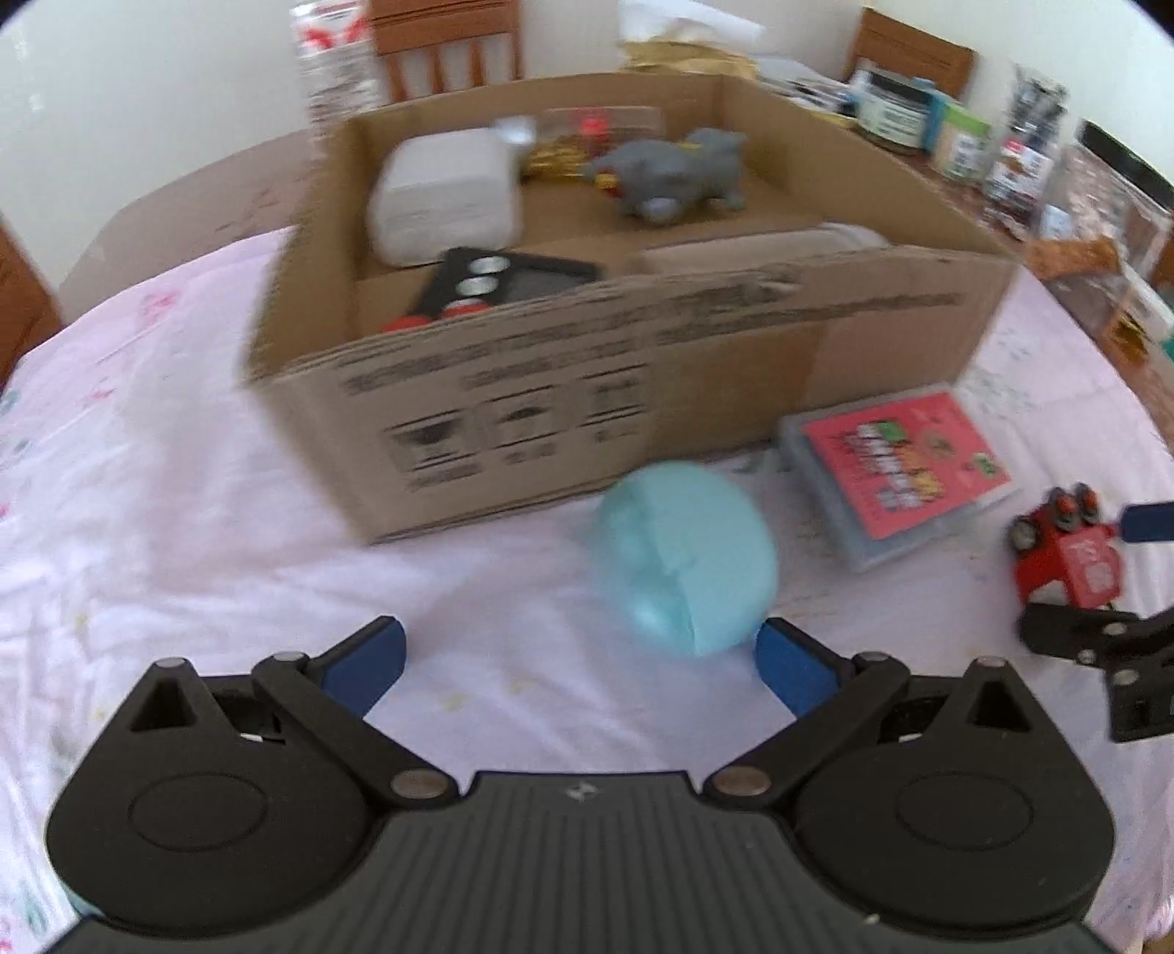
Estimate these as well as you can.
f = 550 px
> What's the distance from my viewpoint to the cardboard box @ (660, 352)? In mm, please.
133 mm from the camera.
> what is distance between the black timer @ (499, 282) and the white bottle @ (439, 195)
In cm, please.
4.9 cm
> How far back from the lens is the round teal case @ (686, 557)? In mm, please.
I'd say 132 mm.
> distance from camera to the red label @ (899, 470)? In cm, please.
I'd say 15.5 cm.
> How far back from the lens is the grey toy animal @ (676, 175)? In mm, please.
I'd say 216 mm.
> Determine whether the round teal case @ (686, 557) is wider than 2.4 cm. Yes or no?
Yes
